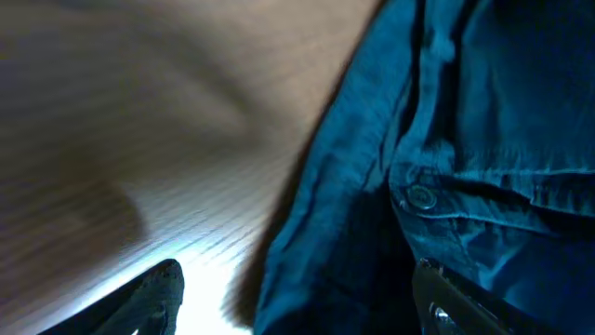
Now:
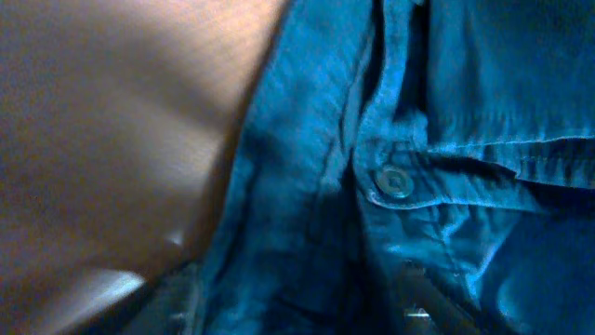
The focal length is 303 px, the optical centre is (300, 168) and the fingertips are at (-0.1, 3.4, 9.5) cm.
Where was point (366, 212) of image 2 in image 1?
[400, 217]
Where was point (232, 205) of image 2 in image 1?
[299, 203]
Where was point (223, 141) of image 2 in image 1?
[297, 156]
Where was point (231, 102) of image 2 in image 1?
[305, 128]
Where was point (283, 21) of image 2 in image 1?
[344, 75]
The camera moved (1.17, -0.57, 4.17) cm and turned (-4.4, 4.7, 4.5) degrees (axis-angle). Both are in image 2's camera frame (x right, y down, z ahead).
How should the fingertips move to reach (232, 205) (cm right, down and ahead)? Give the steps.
Match in image 1: (299, 203)
Lens distortion: small
With the camera's turn undone = (299, 203) rotated by (4.4, -4.7, -4.5) degrees = (276, 181)
Parallax in x = 276 - 232 = 44 px
Pixels from centre = 276 - 300 = -24 px
Depth = (focal length · move right - pixels from centre · move ahead) / parallax = (303 · 1.17 - (-24) · 4.17) / 44 = (354.51 - (-100.08)) / 44 = 454.59 / 44 = 10.3 cm
Right of the camera = (x - centre x) · depth / focal length = (232 - 300) · 10.3 / 303 = -2.3 cm
Down from the camera = (y - centre y) · depth / focal length = (205 - 168) · 10.3 / 303 = 1.3 cm
Offset = (right, down, depth) - fingertips = (-2.3, 1.3, 10.3) - (-0.1, 3.4, 9.5) = (-2.2, -2.1, 0.8) cm
Would closing now pinch that exact spot? no
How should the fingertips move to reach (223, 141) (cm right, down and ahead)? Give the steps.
Match in image 1: (297, 156)
Lens distortion: small
With the camera's turn undone = (297, 156) rotated by (4.4, -4.7, -4.5) degrees = (270, 134)
Parallax in x = 270 - 223 = 47 px
Pixels from centre = 270 - 300 = -30 px
Depth = (focal length · move right - pixels from centre · move ahead) / parallax = (303 · 1.17 - (-30) · 4.17) / 47 = (354.51 - (-125.1)) / 47 = 479.61 / 47 = 10.2 cm
Right of the camera = (x - centre x) · depth / focal length = (223 - 300) · 10.2 / 303 = -2.6 cm
Down from the camera = (y - centre y) · depth / focal length = (141 - 168) · 10.2 / 303 = -0.9 cm
Offset = (right, down, depth) - fingertips = (-2.6, -0.9, 10.2) - (-0.1, 3.4, 9.5) = (-2.5, -4.3, 0.7) cm
Would closing now pinch that exact spot? no
